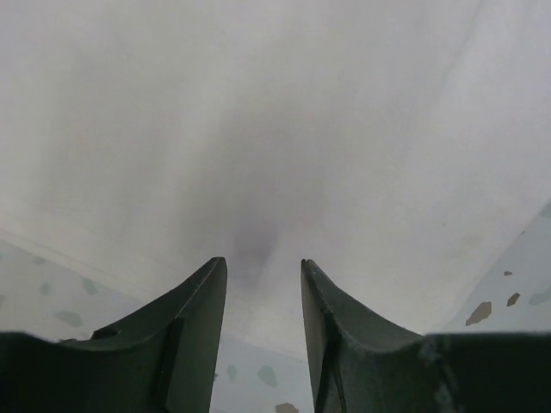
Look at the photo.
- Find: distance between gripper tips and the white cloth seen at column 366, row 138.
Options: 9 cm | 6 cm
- 9 cm
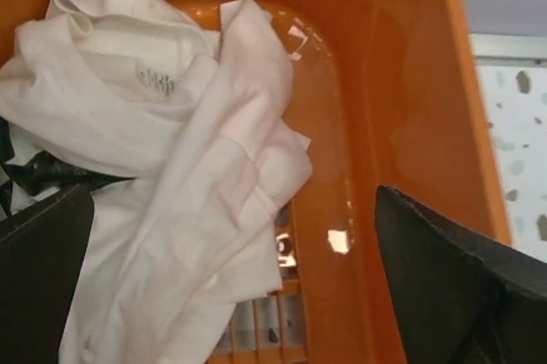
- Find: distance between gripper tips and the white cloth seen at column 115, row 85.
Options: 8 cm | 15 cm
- 15 cm
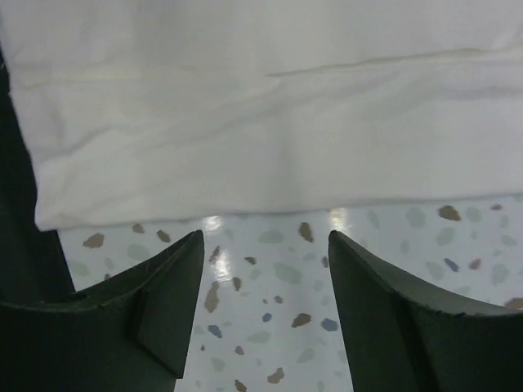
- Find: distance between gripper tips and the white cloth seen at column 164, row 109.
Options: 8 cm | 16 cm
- 16 cm
